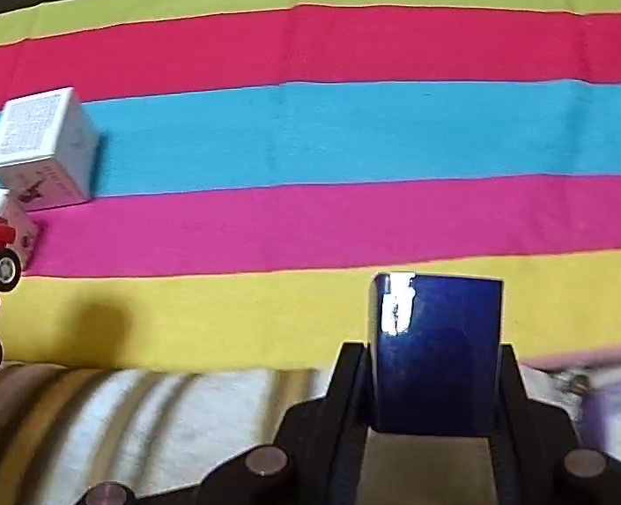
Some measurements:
Compared with the spot at column 33, row 456, is the spot at column 83, row 323 farther from the camera? Yes or no?
=> yes
Tell me by how much the spot at column 332, row 70 is farther from the camera than the spot at column 147, row 251. I need it in cm.
=> 4.1
Camera-to-spot at column 472, row 201 range? I need it in cm.
=> 22.6
Is the spot at column 124, row 163 nearer the camera than the spot at column 507, row 309 is? Yes or no?
=> no
